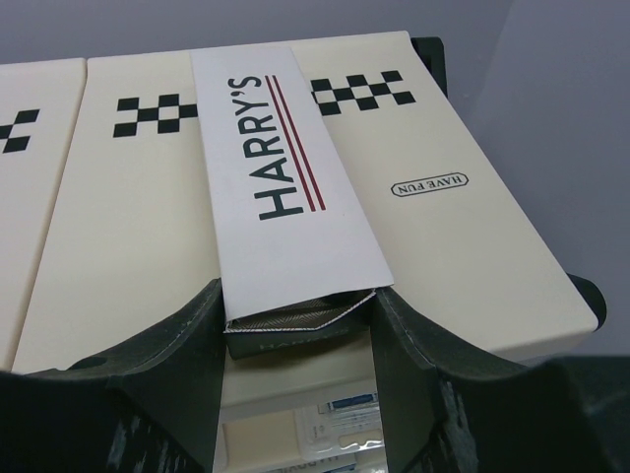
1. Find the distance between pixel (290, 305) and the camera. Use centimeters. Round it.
around 12 cm
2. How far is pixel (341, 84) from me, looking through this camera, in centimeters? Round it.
around 25 cm
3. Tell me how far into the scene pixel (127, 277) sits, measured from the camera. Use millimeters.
around 166 mm
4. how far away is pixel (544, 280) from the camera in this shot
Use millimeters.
around 168 mm
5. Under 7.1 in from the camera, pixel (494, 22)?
no
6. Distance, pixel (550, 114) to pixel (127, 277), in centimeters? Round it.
around 36 cm
